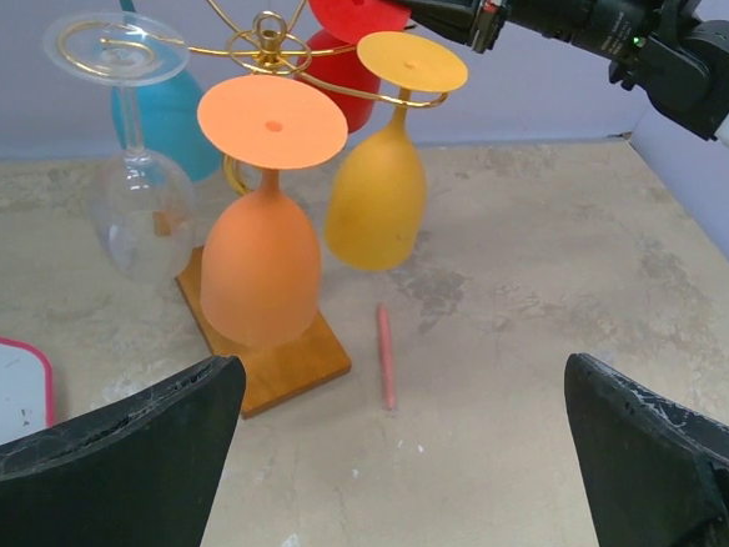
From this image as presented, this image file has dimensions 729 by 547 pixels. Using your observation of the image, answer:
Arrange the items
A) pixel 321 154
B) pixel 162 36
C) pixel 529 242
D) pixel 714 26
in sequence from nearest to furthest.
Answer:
pixel 321 154
pixel 162 36
pixel 714 26
pixel 529 242

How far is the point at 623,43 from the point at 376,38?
0.179m

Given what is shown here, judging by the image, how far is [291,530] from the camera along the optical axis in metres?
0.483

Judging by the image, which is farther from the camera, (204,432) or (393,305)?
(393,305)

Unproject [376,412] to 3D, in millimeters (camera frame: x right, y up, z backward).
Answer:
(14, -146, -564)

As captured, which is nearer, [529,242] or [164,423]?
[164,423]

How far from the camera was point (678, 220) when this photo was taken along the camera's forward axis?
86.9cm

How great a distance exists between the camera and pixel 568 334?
2.200 ft

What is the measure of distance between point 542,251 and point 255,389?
452 mm

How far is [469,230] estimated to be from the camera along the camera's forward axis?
0.765m

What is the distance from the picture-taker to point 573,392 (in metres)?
0.133

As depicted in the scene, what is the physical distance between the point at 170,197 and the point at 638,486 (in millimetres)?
355

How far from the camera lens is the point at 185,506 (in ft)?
0.386

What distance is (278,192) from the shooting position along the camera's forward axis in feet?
1.079

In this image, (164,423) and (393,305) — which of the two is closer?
(164,423)

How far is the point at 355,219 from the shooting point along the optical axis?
417mm

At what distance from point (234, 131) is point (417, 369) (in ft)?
1.292

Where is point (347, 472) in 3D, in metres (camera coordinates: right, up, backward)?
(-0.015, -0.192, -0.521)

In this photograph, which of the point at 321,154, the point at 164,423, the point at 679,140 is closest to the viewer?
the point at 164,423

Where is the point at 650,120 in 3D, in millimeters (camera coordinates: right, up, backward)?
(563, 302, -991)

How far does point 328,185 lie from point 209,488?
66.7cm

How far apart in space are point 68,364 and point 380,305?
324mm

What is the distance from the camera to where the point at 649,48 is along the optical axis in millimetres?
341
